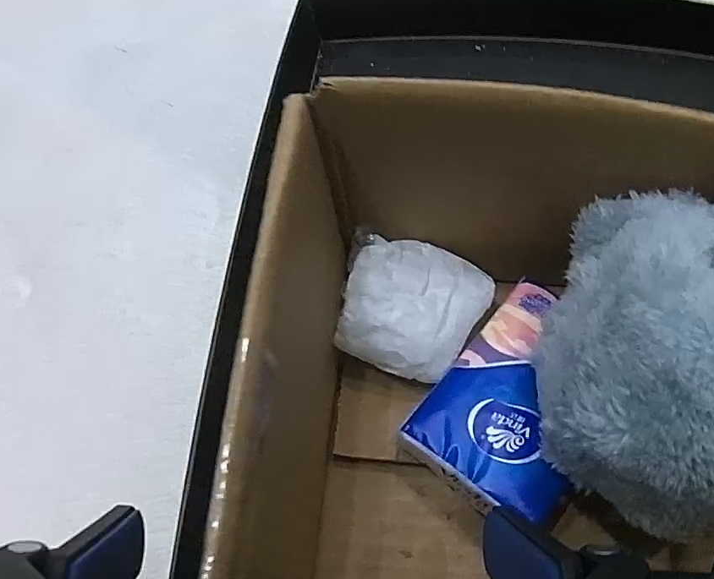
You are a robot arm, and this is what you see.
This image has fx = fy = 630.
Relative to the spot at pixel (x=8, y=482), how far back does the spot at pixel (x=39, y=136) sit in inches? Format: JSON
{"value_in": 3.9}
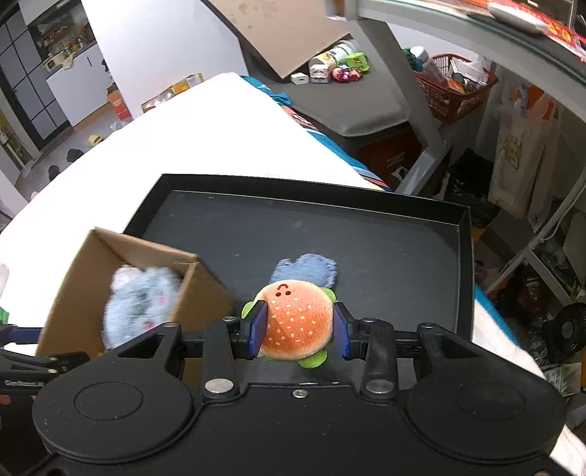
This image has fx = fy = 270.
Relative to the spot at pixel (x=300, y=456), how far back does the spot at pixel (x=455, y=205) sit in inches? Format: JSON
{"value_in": 8.6}
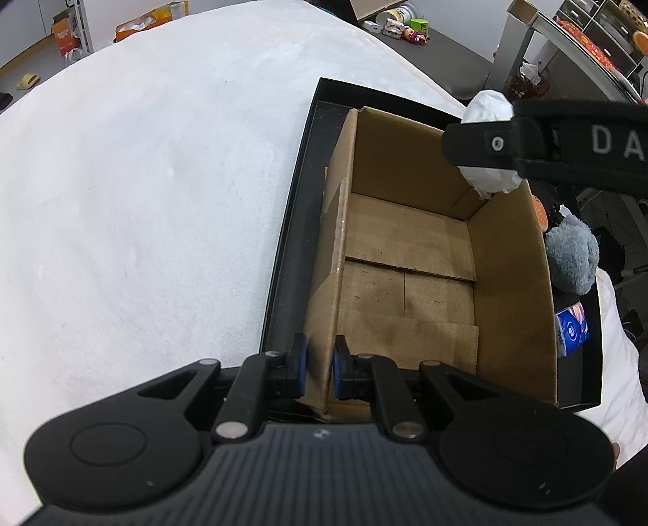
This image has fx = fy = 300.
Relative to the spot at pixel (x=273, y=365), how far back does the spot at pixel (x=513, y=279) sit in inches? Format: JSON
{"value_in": 3.9}
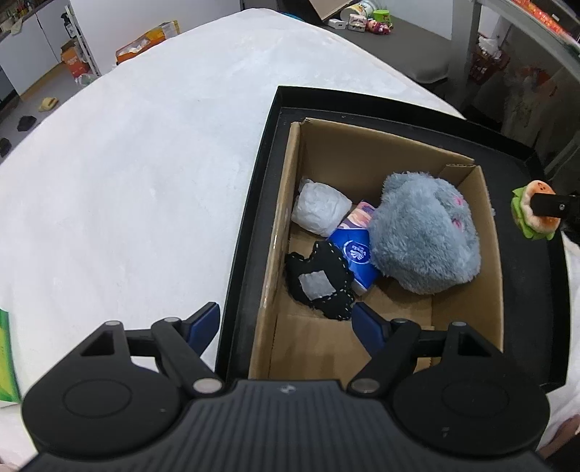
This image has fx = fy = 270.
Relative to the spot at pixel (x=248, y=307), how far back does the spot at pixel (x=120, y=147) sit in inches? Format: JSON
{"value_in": 3.3}
